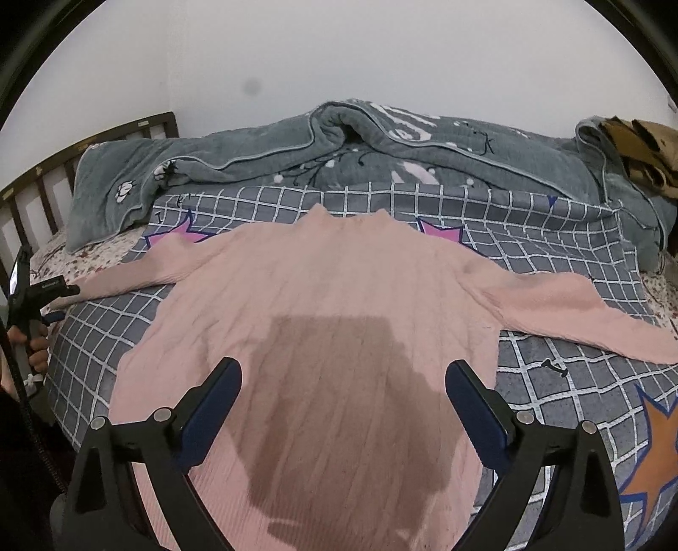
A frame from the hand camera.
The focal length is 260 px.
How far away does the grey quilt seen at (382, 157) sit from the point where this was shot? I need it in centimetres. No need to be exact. 45
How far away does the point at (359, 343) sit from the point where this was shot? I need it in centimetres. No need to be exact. 22
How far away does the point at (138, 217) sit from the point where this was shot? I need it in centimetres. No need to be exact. 51
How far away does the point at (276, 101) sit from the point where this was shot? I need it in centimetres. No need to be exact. 74
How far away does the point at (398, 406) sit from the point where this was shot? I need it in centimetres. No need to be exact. 16
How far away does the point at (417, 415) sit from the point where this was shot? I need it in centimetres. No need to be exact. 16
